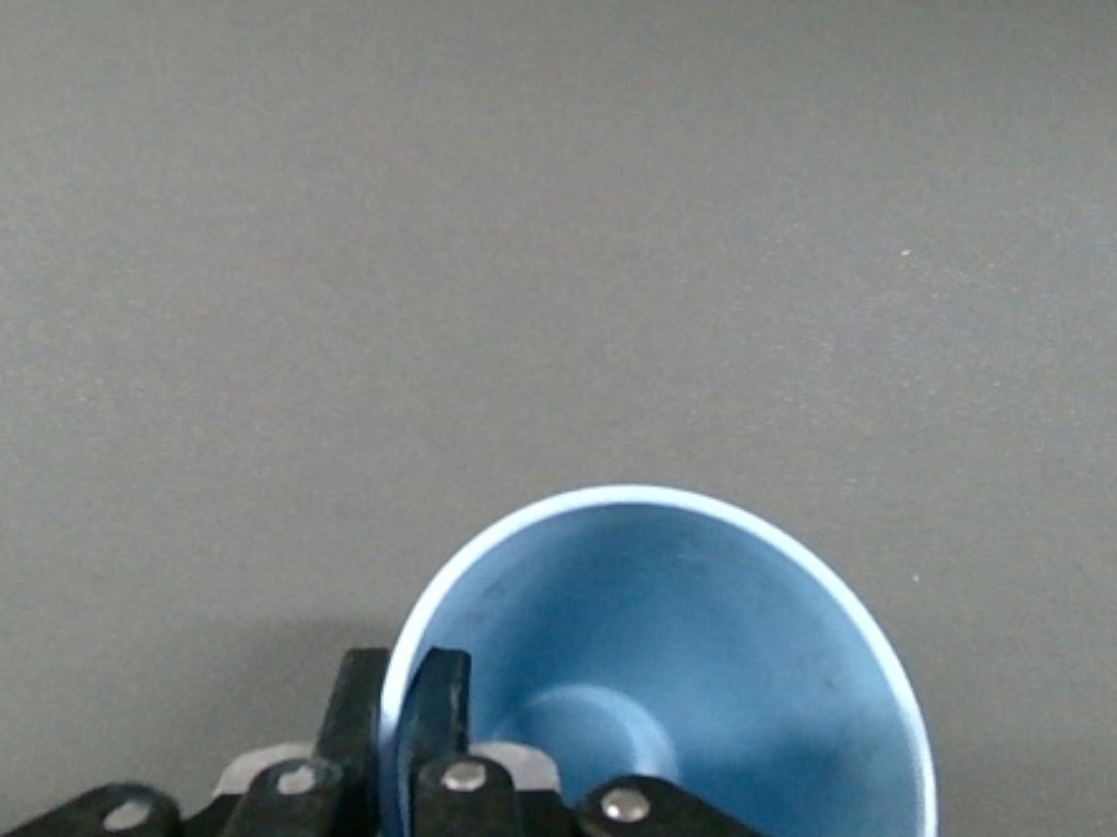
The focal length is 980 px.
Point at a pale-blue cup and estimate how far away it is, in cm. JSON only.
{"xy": [649, 634], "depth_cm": 19.0}
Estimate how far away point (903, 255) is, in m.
0.270
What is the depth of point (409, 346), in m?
0.253
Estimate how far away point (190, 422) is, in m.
0.245
